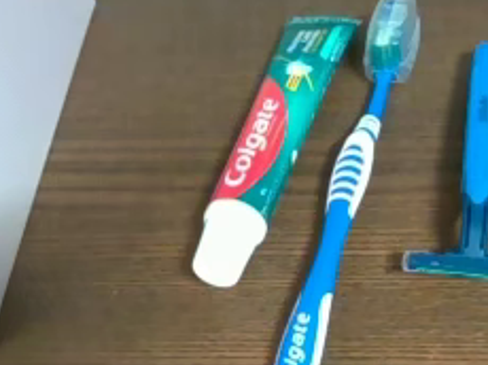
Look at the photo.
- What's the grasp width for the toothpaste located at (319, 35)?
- approximately 0.9 inches
